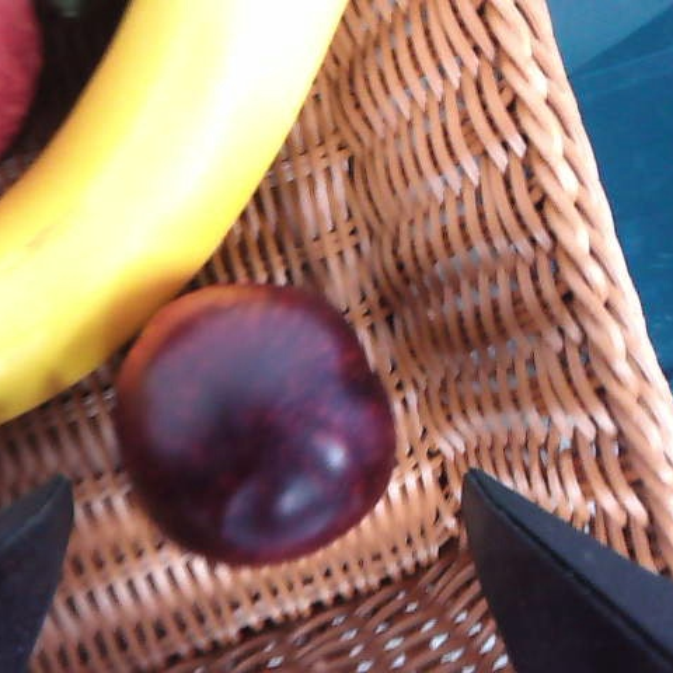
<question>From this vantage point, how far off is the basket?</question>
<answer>Estimated at 148 mm.</answer>
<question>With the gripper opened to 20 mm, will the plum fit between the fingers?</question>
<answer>Nope.</answer>
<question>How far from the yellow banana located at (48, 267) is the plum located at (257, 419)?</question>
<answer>Roughly 55 mm in a straight line.</answer>
